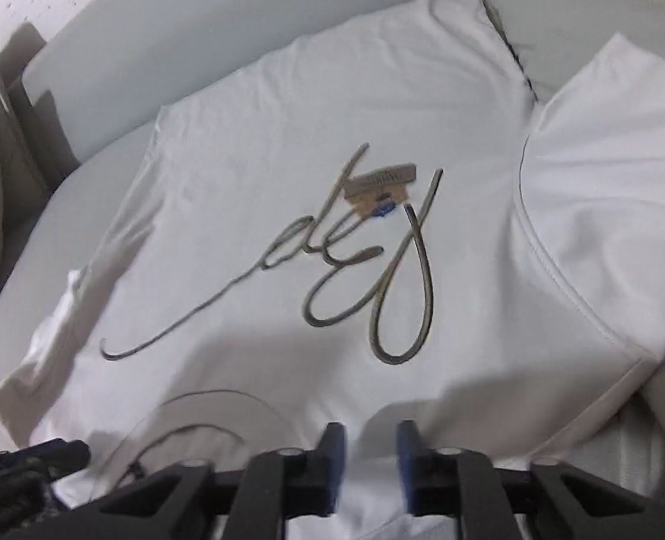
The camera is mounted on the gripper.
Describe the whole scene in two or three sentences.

A white T-shirt with large dark script-like lettering is spread over a pale grey padded seat. A small brownish tag-like piece with a blue mark lies on the lettering. The black jaws of a gripper reach in from the bottom edge.

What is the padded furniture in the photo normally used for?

It is normally used for sitting on.

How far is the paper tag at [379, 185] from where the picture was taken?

0.282 metres

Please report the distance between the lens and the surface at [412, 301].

0.210 metres

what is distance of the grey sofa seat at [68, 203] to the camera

0.635 metres

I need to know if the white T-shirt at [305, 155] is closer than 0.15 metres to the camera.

no

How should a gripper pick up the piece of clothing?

Pinch a fold of fabric and lift gently.

